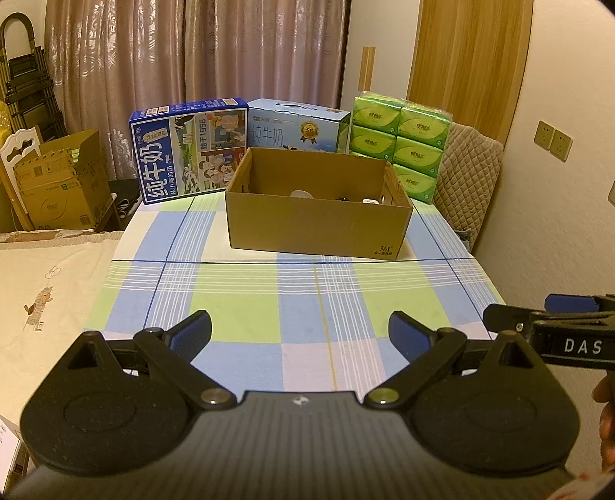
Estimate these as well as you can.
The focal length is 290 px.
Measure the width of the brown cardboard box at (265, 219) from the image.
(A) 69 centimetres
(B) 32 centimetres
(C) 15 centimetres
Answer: (B) 32 centimetres
